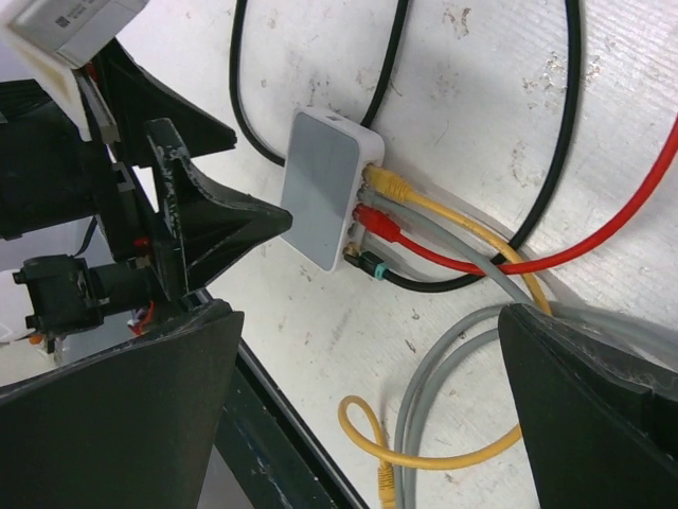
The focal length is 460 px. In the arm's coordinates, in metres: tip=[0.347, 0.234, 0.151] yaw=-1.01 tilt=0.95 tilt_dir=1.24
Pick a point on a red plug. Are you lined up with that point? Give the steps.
Red plug: pixel (372, 217)
Going straight down, the gripper lands at: (538, 250)
Error right in the image ≈ -0.104 m
Error up in the image ≈ 0.012 m
Image right, in the arm's axes = (cos(yaw), sin(yaw)) = (cos(-1.01), sin(-1.01)) = (0.532, -0.847)
Image up, in the arm's axes = (-sin(yaw), cos(yaw)) = (0.847, 0.532)
Move = error right × image right + error up × image up = -0.104 × (0.532, -0.847) + 0.012 × (0.847, 0.532) = (-0.045, 0.094) m
Goal = tip + move = (0.347, 0.234) + (-0.045, 0.094) = (0.302, 0.328) m
Length of the move = √((-0.045)² + 0.094²) = 0.104 m
Lined up (within 0.02 m)? 0.104 ≥ 0.02, so no
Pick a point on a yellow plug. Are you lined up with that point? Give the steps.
Yellow plug: pixel (381, 179)
Going straight down, the gripper lands at: (538, 250)
Error right in the image ≈ -0.093 m
Error up in the image ≈ 0.037 m
Image right, in the arm's axes = (cos(yaw), sin(yaw)) = (cos(-1.01), sin(-1.01)) = (0.532, -0.847)
Image up, in the arm's axes = (-sin(yaw), cos(yaw)) = (0.847, 0.532)
Move = error right × image right + error up × image up = -0.093 × (0.532, -0.847) + 0.037 × (0.847, 0.532) = (-0.018, 0.098) m
Goal = tip + move = (0.347, 0.234) + (-0.018, 0.098) = (0.329, 0.332) m
Length of the move = √((-0.018)² + 0.098²) = 0.100 m
Lined up (within 0.02 m)? 0.100 ≥ 0.02, so no
